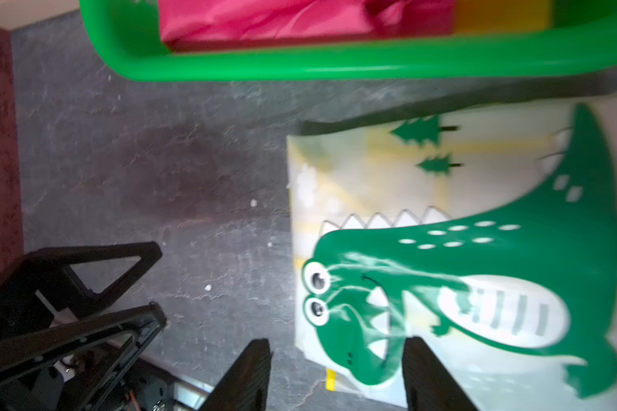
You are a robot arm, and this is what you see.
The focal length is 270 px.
- gripper-frame vertical shift to the green basket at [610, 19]: Up by 10.1 centimetres.
- fingertip approach offset of the green basket: 6.8 centimetres.
- left or right from the jaws to the green basket: Right.
